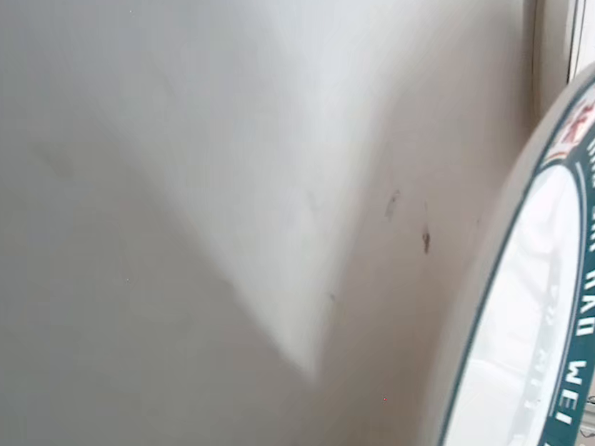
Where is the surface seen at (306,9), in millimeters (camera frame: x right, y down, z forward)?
(2, -26, 67)

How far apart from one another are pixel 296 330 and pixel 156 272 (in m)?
0.027

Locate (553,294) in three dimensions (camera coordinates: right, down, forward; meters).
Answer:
(0.093, 0.024, 0.160)

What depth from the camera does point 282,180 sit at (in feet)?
0.217

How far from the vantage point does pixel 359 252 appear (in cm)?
8.6

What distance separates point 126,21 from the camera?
0.047m

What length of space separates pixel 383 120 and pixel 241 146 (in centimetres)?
3.7

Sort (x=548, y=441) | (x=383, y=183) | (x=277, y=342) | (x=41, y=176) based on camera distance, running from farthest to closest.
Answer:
1. (x=548, y=441)
2. (x=383, y=183)
3. (x=277, y=342)
4. (x=41, y=176)

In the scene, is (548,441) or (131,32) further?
(548,441)

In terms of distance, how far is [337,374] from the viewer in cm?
8.4

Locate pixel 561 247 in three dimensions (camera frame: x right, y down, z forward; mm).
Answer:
(89, 7, 149)

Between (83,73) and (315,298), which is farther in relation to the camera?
(315,298)

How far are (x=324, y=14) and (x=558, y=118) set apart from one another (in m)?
0.053

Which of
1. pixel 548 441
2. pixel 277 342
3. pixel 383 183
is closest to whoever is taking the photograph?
pixel 277 342

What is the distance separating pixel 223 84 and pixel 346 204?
0.099 ft

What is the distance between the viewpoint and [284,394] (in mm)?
71

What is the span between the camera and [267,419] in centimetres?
6.8

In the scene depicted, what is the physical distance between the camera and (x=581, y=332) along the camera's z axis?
18.3 cm

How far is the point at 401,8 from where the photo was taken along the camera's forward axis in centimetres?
8.9

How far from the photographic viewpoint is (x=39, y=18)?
41 millimetres

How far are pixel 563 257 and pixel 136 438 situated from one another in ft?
0.491

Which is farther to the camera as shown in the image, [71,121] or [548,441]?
[548,441]

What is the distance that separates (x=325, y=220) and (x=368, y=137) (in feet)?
0.058
